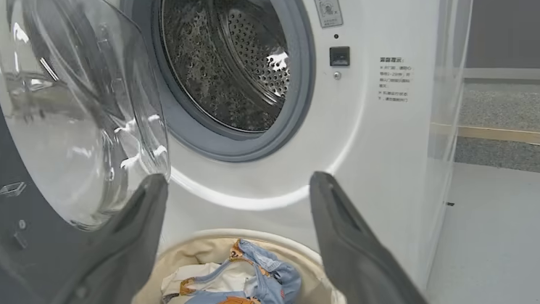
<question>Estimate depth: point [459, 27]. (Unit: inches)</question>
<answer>20.1</answer>
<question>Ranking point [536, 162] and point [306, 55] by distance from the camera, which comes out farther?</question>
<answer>point [536, 162]</answer>
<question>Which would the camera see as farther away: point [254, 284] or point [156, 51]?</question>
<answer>point [156, 51]</answer>
